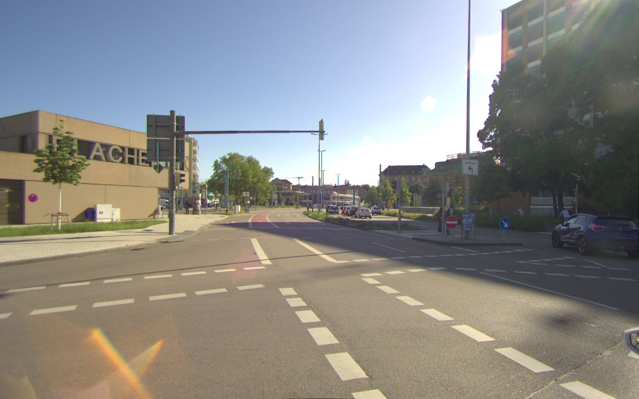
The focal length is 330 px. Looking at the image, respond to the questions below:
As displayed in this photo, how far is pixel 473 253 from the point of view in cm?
1119

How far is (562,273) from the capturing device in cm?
795

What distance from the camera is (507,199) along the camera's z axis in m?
50.1

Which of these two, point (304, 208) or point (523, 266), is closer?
point (523, 266)

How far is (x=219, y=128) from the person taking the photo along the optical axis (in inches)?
691

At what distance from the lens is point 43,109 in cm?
2275

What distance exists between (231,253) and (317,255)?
2.58 meters

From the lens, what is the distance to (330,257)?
9053mm

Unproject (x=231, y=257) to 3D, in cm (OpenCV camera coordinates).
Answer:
(-251, 146, 904)

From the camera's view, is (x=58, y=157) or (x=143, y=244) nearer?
(x=143, y=244)

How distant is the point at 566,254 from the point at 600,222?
1.72 m

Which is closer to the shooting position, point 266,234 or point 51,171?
point 266,234

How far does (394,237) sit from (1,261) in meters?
13.9

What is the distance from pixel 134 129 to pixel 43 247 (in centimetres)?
2118

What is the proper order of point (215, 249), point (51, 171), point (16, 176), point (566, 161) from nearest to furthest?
point (215, 249) < point (51, 171) < point (16, 176) < point (566, 161)

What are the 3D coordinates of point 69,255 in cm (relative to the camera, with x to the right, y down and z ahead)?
(-725, 149, 942)

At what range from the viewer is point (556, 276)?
746 cm

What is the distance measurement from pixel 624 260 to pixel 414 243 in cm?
667

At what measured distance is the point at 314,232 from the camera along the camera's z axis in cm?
1706

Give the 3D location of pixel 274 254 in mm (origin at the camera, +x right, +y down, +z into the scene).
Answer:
(-1397, 1476, 9640)

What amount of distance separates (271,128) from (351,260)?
11167 millimetres

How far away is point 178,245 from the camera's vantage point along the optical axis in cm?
1153

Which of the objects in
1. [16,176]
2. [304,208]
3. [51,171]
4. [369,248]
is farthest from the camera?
[304,208]
